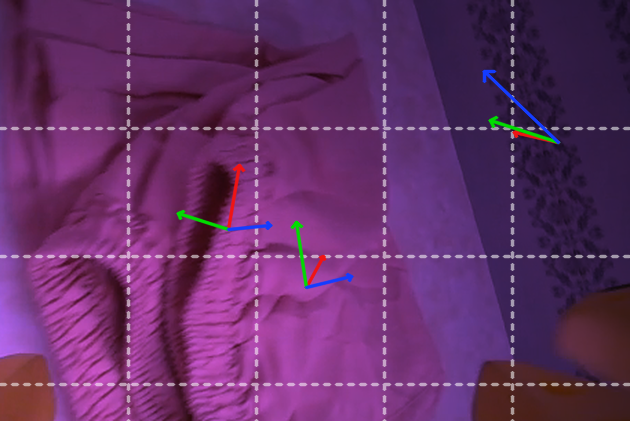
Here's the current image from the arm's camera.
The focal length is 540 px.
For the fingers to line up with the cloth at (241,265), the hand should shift 1.0 centimeters to the left.
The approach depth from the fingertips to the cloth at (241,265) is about 13.4 centimeters.
